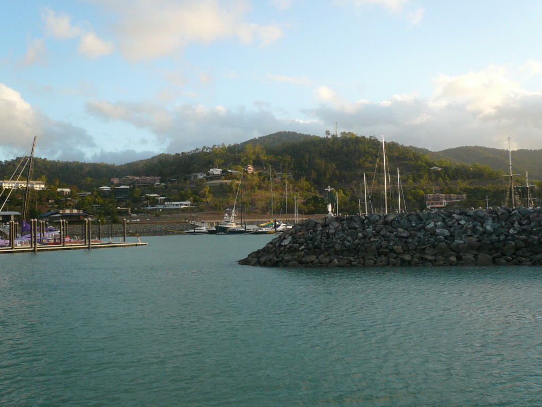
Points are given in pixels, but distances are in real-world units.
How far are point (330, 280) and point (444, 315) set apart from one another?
27.8 ft

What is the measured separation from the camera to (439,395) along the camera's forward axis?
320 inches

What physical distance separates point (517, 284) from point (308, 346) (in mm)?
12508

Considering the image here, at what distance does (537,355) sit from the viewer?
1020 cm

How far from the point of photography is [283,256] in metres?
28.6

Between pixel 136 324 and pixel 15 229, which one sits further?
pixel 15 229

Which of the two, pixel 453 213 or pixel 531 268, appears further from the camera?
pixel 453 213

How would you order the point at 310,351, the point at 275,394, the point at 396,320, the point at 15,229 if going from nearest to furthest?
the point at 275,394
the point at 310,351
the point at 396,320
the point at 15,229

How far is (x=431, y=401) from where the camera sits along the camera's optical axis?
7914 millimetres

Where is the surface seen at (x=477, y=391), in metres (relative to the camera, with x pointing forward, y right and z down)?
(8.31, 3.73, 3.39)

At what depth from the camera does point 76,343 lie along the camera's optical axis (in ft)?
39.5

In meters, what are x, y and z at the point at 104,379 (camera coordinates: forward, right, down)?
(9.39, -3.38, 3.58)

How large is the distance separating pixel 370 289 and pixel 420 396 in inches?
446

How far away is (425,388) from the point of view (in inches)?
334

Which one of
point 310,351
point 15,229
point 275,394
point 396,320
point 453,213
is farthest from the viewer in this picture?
point 15,229

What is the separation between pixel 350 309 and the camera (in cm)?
1554

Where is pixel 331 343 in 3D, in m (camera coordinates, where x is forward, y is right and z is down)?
(11.58, 1.52, 3.52)

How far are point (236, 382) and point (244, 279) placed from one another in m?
14.5

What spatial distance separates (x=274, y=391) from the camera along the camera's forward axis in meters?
8.60

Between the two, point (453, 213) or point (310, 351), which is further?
point (453, 213)

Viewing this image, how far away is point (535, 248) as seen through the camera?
26.0 meters

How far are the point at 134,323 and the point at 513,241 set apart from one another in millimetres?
21779

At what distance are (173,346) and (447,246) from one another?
784 inches
